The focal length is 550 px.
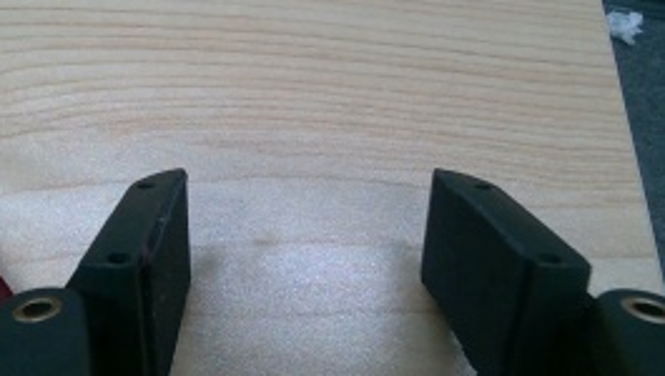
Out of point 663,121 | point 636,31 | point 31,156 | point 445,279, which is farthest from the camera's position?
point 636,31

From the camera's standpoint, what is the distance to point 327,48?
5.54 inches

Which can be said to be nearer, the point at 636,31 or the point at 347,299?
the point at 347,299

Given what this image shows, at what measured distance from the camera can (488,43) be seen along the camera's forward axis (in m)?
0.148

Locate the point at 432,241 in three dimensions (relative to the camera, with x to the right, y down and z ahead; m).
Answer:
(0.017, 0.009, 0.098)

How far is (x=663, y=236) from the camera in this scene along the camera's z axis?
2.946ft

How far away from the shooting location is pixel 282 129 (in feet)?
0.415

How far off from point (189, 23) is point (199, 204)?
0.179ft

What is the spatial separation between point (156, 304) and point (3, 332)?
19 millimetres

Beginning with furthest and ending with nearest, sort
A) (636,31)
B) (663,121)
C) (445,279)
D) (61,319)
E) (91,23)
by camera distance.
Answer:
(636,31) → (663,121) → (91,23) → (445,279) → (61,319)

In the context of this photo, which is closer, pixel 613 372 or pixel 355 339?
pixel 613 372

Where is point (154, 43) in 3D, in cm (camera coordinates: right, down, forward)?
(-4.6, -3.7, 13.6)

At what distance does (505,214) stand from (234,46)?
0.085m

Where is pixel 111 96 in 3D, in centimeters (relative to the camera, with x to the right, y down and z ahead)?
(-5.3, -2.2, 12.6)

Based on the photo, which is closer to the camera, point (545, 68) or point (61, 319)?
point (61, 319)

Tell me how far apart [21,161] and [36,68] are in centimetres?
2.8

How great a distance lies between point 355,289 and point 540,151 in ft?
0.185

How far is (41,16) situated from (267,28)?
0.198 feet

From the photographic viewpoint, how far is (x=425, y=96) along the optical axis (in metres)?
0.136

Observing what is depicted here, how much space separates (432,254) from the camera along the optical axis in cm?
10.2

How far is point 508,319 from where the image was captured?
0.075 metres

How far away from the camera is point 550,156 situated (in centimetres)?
13.2

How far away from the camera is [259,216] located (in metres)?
0.114
